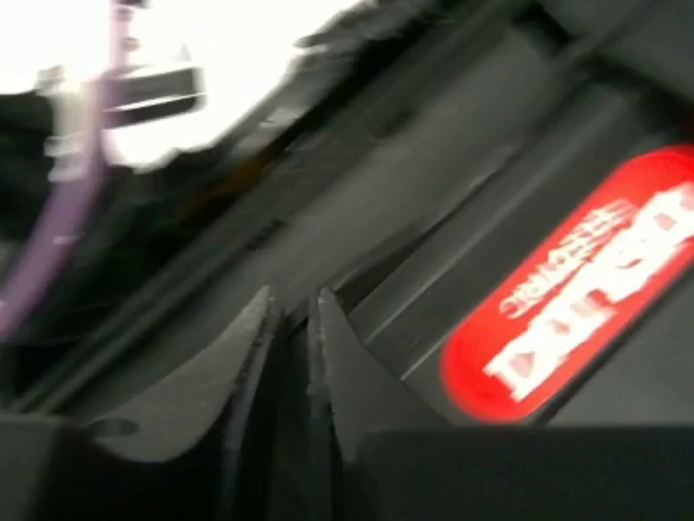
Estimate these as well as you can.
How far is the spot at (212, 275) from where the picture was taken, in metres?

The depth is 0.262 metres.

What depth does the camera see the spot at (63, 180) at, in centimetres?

Depth: 26.8 centimetres.

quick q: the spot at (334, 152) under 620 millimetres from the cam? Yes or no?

yes

